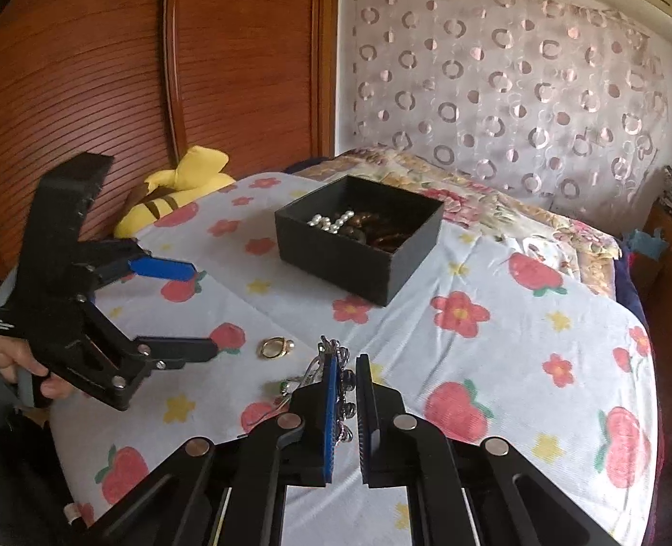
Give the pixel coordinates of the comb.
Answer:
(342,398)

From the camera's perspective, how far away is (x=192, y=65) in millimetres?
679

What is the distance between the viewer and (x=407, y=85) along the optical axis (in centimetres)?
173.9

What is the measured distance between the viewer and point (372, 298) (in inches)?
10.03

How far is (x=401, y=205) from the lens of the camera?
1.061ft

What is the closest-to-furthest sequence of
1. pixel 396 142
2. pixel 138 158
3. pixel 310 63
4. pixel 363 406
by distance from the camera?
1. pixel 363 406
2. pixel 138 158
3. pixel 310 63
4. pixel 396 142

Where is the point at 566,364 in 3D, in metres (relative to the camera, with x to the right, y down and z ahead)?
(0.203, 0.077, 0.192)

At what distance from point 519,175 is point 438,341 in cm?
195.3

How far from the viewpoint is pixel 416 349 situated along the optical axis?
0.217 metres

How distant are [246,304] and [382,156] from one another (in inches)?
48.92

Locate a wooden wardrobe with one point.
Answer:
(109,88)

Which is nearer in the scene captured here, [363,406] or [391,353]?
[363,406]

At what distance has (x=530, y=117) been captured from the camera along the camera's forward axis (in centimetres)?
137.9

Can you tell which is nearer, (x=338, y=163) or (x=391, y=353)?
(x=391, y=353)

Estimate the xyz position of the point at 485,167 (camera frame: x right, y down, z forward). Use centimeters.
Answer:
(101.6, -74.0, 175.2)

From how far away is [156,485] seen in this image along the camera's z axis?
0.046 m

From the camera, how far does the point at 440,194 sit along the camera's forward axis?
43.84 inches

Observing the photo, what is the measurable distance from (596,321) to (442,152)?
1945 millimetres

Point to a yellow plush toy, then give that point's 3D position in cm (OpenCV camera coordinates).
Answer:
(176, 194), at (-42.3, -21.1, 68.2)

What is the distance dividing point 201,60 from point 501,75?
1696 mm
